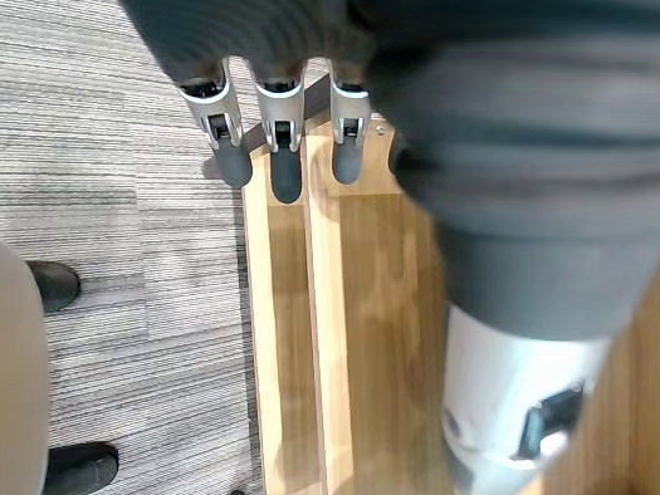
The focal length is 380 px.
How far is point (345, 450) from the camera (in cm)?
33.8
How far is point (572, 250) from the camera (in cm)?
4.7
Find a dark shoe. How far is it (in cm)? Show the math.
Location: (58, 282)
Edges: (49, 262), (66, 305)
Span in pixels = √((66 - 49)² + (305 - 262)²) = 46 px
Actual span ≈ 5.4 cm
Depth = focal length × actual span / span in pixels = 380 × 5.4 / 46 = 44.6 cm
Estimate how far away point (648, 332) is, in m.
0.276
